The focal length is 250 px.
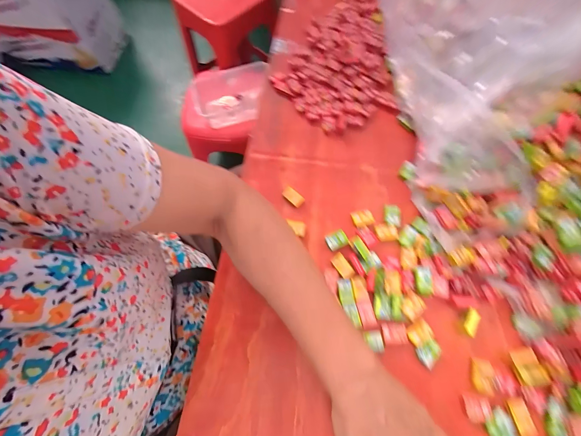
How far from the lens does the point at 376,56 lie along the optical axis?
1.336ft

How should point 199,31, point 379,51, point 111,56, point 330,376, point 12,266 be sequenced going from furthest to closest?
point 111,56, point 199,31, point 379,51, point 330,376, point 12,266

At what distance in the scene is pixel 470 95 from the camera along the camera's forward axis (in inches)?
11.08

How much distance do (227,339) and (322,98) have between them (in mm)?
369

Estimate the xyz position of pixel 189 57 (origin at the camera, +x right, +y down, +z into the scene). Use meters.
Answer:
(-0.458, -0.729, 1.128)

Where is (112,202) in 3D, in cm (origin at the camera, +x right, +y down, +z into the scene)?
(-11.4, -1.0, 16.0)

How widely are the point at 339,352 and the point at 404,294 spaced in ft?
0.370

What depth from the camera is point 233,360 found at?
280 mm

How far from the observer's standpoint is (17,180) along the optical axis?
0.405 feet

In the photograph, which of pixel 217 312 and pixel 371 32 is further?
pixel 371 32

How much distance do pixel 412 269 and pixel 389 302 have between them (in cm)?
4.9

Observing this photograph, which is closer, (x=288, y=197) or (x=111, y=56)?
(x=288, y=197)

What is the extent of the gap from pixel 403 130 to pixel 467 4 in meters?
0.214

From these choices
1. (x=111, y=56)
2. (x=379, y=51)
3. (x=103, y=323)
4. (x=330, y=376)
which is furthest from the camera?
(x=111, y=56)

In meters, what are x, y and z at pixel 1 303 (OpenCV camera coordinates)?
(-0.149, 0.044, 0.128)

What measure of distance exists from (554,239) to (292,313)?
0.307 metres

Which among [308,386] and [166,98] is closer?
[308,386]

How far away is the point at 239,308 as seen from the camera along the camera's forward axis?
0.298 m

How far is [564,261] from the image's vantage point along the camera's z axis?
0.277m

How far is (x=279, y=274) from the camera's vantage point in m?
0.229

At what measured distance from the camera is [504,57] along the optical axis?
0.940 feet

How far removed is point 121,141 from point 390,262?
29.2 centimetres

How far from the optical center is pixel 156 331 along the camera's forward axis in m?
0.243
